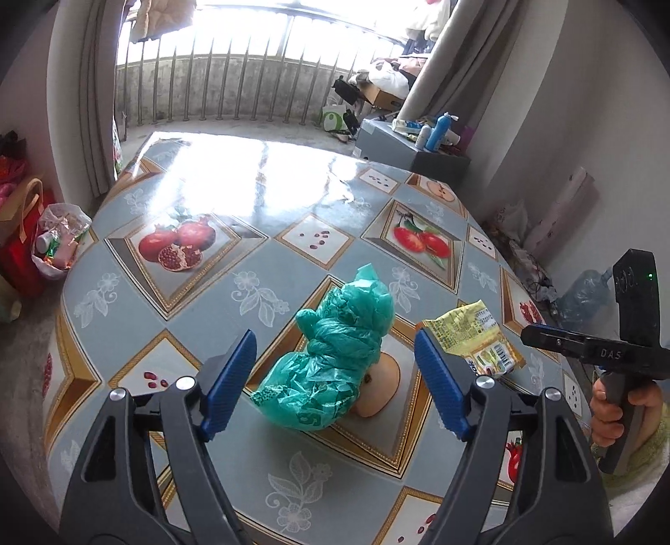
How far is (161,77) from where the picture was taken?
1.240 meters

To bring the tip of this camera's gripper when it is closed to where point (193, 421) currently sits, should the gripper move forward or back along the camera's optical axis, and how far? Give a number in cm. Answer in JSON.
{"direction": "back", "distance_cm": 7.2}

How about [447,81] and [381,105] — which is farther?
[381,105]

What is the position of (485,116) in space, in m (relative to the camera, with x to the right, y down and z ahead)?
(0.874, -0.876, 1.127)

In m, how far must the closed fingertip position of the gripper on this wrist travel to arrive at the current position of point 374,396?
0.081

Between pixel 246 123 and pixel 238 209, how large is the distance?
1946 mm

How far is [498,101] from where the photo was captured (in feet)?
3.330

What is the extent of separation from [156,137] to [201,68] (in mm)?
1738

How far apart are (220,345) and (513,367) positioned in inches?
10.70

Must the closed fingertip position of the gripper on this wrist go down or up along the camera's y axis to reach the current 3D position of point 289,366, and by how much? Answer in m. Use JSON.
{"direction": "down", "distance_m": 0.024}

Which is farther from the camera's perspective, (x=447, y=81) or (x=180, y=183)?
(x=447, y=81)

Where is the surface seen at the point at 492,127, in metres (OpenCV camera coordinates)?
(0.888, -0.790, 1.111)

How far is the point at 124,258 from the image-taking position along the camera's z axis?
0.601 ft

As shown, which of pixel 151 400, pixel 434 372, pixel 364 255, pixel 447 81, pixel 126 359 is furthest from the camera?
pixel 447 81

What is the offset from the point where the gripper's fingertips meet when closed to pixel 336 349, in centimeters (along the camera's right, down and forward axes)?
(0.1, 1.5, 1.7)

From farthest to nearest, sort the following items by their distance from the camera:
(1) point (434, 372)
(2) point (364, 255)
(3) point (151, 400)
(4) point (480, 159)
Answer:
(4) point (480, 159)
(2) point (364, 255)
(1) point (434, 372)
(3) point (151, 400)

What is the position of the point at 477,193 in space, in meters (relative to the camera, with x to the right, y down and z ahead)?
(0.817, -0.421, 1.293)

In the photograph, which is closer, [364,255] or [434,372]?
[434,372]

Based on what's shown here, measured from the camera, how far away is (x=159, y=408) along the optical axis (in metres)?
0.060

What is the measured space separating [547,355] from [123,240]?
527mm

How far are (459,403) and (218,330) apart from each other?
0.553 ft

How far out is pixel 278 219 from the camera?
0.926ft

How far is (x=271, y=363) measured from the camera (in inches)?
6.77

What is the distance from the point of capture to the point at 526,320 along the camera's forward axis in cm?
28.1

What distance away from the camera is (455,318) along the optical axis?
9.03 inches

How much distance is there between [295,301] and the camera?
8.48 inches

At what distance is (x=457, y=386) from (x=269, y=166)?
37.5 cm
